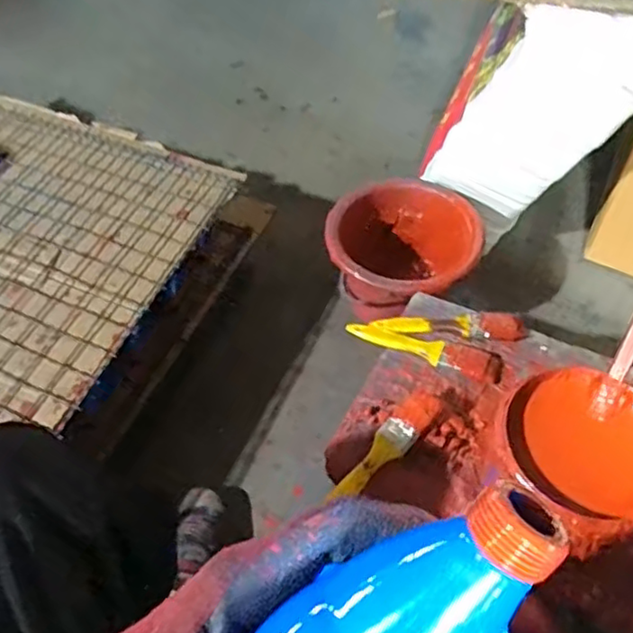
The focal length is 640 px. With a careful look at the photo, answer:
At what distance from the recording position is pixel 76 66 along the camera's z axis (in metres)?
1.40

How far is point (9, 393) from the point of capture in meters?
0.70

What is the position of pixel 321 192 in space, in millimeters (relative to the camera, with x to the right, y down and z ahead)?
(10, -232, 1190)

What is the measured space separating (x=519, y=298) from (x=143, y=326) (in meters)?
0.63

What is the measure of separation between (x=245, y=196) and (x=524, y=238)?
486 mm

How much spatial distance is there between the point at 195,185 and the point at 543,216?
0.60 metres

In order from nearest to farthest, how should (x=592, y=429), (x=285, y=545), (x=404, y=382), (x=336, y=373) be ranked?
(x=285, y=545) < (x=592, y=429) < (x=404, y=382) < (x=336, y=373)

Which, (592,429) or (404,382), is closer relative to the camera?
(592,429)

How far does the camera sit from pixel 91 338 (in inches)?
29.09

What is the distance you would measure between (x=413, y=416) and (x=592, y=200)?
706 mm

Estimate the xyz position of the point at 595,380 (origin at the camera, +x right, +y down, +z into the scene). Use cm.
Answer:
(25.1, 5.7, 56.8)

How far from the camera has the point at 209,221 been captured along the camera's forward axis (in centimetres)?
84.8

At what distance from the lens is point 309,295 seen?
111.0cm

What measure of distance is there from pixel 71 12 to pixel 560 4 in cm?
106.8

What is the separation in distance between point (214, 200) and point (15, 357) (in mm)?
321

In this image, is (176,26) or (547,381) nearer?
(547,381)

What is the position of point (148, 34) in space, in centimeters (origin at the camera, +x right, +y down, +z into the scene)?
(-38.3, -64.2, 145.9)

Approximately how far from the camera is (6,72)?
1287 millimetres

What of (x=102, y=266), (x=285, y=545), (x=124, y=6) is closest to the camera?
(x=285, y=545)

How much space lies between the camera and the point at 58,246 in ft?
2.70

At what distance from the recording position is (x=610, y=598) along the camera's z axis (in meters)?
0.59

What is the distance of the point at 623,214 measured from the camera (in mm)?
956

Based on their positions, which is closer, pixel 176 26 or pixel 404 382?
pixel 404 382
